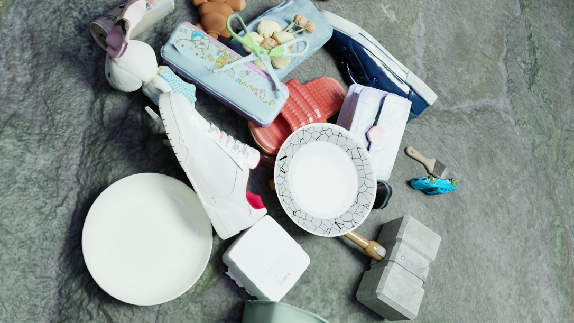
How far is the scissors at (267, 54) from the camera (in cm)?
76.6
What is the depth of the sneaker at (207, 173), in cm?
70.9
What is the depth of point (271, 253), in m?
0.718
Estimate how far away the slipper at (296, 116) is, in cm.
85.9
